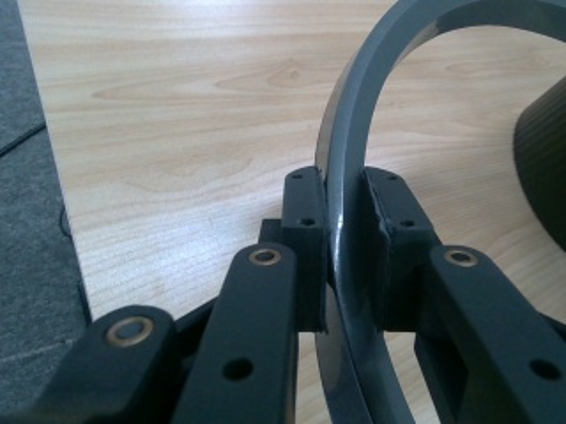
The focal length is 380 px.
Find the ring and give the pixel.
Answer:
(347,265)

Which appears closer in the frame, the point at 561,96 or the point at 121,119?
the point at 121,119

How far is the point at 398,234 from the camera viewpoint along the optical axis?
0.08 m

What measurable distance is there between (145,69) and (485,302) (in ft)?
0.85

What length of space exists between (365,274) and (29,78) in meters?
1.04

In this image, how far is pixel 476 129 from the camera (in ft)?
1.07

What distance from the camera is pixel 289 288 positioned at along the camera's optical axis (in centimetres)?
6.7

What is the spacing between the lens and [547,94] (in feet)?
1.05

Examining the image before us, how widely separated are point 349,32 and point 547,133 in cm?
18.7

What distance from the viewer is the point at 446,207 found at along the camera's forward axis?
285mm

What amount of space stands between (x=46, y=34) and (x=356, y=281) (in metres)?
0.26

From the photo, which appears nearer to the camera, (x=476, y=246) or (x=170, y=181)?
(x=170, y=181)

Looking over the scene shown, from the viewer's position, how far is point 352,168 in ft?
0.34

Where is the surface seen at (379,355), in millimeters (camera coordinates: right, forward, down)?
(22, 87, 33)

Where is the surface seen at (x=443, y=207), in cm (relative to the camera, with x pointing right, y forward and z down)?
(12.3, 28.4, -0.3)

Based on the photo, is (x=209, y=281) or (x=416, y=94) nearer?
(x=209, y=281)

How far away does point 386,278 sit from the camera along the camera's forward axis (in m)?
0.08

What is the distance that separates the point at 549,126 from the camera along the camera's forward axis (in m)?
0.30
